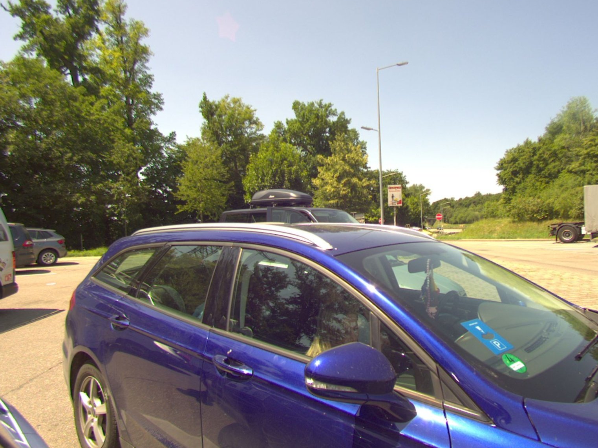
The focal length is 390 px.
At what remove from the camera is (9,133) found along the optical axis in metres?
24.4

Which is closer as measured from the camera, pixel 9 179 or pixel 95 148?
pixel 9 179

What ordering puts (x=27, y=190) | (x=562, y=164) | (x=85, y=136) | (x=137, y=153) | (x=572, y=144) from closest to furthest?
(x=27, y=190) < (x=85, y=136) < (x=137, y=153) < (x=572, y=144) < (x=562, y=164)

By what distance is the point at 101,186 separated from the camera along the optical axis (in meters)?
26.0

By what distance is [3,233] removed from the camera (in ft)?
23.8

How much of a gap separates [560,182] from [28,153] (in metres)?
43.8

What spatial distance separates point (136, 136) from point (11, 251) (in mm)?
30880

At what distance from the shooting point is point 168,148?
143 ft

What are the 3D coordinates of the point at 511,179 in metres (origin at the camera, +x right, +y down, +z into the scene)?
(25.38, -5.19, 45.22)

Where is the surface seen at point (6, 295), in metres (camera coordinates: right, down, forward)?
(-5.14, 1.22, 7.24)

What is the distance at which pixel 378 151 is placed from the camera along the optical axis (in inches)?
1060

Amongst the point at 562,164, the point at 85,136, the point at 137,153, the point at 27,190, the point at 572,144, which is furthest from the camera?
the point at 562,164

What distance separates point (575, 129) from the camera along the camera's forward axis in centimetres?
4091

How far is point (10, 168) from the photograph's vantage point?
86.7 ft

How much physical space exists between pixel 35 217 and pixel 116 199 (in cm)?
656

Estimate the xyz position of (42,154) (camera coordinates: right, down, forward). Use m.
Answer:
(-16.15, -4.28, 25.78)

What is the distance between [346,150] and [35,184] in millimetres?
19733

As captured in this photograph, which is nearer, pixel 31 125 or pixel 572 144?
pixel 31 125

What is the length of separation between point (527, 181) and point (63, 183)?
44.7 metres

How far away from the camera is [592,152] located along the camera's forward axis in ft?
120

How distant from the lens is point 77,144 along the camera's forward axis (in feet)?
94.4

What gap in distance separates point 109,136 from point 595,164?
42260 millimetres
